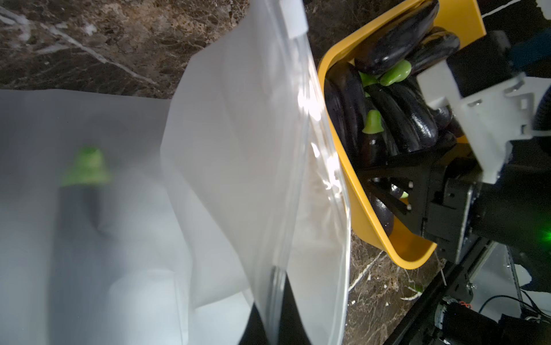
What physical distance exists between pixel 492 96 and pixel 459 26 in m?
0.29

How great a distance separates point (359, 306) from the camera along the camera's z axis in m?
0.28

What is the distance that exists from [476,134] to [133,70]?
0.924ft

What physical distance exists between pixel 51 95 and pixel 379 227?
321 mm

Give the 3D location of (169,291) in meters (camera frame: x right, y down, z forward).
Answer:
(-0.089, 0.102, 0.170)

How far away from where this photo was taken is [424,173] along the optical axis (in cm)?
15.7

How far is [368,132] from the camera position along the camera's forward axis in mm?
217

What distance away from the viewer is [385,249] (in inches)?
8.33

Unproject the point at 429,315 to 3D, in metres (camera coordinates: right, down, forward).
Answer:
(0.275, 0.239, 0.331)

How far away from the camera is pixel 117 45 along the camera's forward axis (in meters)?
0.17

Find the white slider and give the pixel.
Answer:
[293,18]

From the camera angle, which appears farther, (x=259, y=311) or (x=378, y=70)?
(x=378, y=70)

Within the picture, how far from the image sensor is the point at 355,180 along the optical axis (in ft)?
0.64

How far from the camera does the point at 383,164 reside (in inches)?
8.38

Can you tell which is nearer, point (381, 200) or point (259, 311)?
point (259, 311)

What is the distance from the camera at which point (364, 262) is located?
287 millimetres

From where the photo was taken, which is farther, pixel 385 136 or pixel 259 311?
pixel 385 136

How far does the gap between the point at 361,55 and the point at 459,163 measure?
0.15 m
